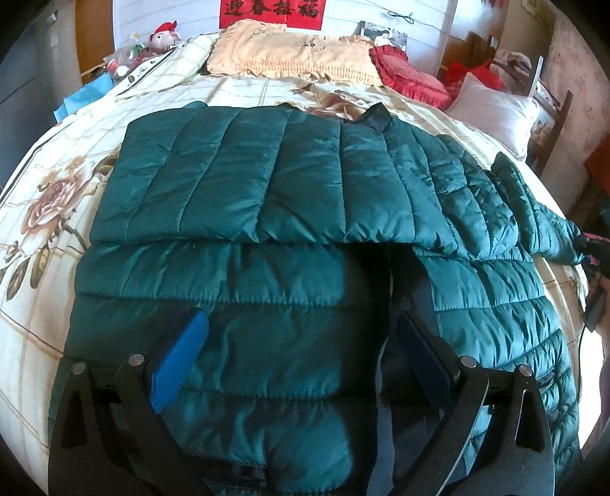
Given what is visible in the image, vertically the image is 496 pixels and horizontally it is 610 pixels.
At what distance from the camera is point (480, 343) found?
0.364 ft

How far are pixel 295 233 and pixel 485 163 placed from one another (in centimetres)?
47.9

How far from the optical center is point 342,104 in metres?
0.353

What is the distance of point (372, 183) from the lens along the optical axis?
0.154 m

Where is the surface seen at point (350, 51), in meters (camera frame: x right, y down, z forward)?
(0.195, -0.784, 0.668)

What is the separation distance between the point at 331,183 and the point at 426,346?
11.3cm

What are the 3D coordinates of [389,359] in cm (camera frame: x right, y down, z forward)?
(4.3, 5.4, 10.1)

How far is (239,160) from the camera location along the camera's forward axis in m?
0.157

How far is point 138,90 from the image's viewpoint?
0.478 metres

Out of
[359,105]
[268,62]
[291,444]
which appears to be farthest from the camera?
[268,62]

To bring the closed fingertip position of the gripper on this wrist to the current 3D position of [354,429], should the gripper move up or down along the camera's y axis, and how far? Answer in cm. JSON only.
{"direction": "down", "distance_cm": 4.7}

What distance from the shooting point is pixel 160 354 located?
2.69 inches

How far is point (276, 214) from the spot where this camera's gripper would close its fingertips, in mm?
57

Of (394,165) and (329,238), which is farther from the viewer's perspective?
(394,165)

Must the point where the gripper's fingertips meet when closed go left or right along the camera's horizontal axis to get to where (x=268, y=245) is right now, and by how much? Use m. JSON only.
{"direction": "left", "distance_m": 0.019}

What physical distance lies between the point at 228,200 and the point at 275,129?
8.7 centimetres

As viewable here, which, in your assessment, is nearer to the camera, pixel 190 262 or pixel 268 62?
pixel 190 262

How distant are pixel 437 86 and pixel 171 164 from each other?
1025 millimetres

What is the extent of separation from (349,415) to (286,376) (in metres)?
0.035

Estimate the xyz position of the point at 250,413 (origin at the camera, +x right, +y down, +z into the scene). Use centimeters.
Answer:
(-2.3, 7.3, 8.5)

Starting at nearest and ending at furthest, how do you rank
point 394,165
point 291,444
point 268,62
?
1. point 291,444
2. point 394,165
3. point 268,62

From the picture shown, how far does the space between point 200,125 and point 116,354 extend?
0.193 metres

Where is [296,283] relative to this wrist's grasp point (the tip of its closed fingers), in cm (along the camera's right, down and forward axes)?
(-0.3, -1.7, -0.7)

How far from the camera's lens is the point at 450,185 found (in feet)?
0.598

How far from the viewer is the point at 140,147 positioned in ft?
0.522

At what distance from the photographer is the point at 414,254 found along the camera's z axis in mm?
144
